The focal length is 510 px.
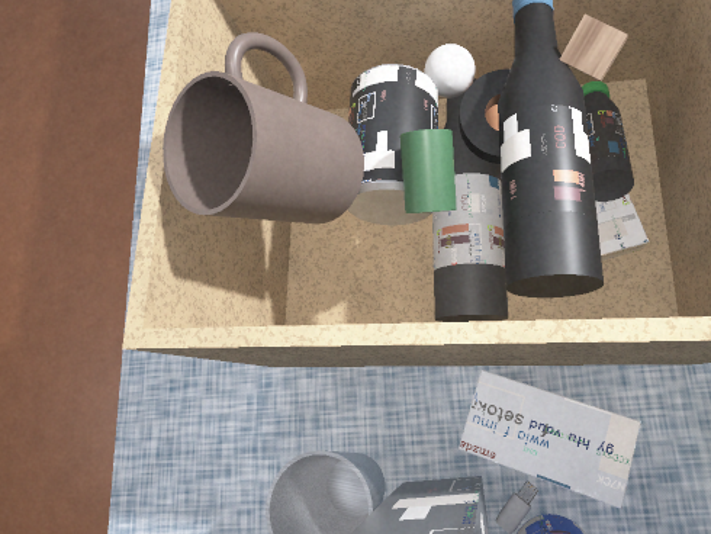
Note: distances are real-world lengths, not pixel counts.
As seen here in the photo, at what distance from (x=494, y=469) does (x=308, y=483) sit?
0.542ft

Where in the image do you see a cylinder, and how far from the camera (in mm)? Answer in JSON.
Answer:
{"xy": [428, 170], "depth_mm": 327}

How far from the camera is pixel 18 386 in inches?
62.13

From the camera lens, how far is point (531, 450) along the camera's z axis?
0.373 meters

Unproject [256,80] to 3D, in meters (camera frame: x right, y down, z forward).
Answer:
(-0.093, -0.177, 0.487)

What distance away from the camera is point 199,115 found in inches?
13.35

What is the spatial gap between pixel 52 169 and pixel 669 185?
184.9 centimetres

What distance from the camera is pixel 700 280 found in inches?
15.13

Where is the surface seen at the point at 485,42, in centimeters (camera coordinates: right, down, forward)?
(12.0, -20.7, 45.6)

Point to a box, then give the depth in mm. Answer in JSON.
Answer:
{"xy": [552, 437], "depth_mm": 371}

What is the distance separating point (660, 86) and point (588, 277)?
280mm

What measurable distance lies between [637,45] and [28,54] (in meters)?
2.125

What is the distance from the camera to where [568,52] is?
13.20 inches

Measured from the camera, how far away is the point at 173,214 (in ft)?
1.164

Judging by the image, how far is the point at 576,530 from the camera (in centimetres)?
38.4

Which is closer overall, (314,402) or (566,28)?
(566,28)

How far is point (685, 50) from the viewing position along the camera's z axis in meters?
0.392

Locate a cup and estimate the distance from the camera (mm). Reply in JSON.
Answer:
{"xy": [321, 505], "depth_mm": 459}
